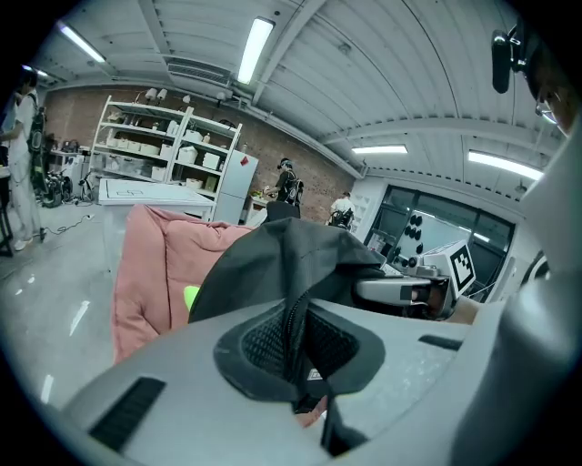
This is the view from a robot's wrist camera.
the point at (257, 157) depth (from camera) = 3.2 meters
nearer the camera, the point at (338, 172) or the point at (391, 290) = the point at (391, 290)
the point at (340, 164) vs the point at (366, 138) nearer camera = the point at (366, 138)
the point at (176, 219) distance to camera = 0.4 meters
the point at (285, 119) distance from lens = 3.1 meters
